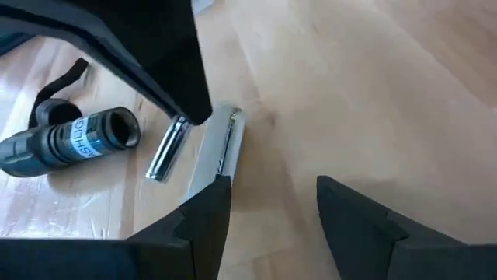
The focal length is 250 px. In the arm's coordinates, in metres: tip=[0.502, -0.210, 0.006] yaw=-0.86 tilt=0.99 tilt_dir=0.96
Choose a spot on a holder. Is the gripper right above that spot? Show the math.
Holder: pixel (220, 148)
Where the gripper would land: (278, 192)
Error right in the picture: about -0.030 m
Error up in the picture: about 0.028 m
Picture right, in the arm's axes = (cos(yaw), sin(yaw)) = (cos(-0.86), sin(-0.86)) = (0.652, -0.758)
Picture up, in the arm's axes = (-sin(yaw), cos(yaw)) = (0.758, 0.652)
Move = error right * picture right + error up * picture up = -0.030 * (0.652, -0.758) + 0.028 * (0.758, 0.652) = (0.002, 0.041) m
New position = tip + move = (0.502, -0.210) + (0.002, 0.041) = (0.504, -0.169) m
Length of the move = sqrt(0.002^2 + 0.041^2) = 0.041 m
Lined up (within 0.02 m)? 0.041 >= 0.02, so no
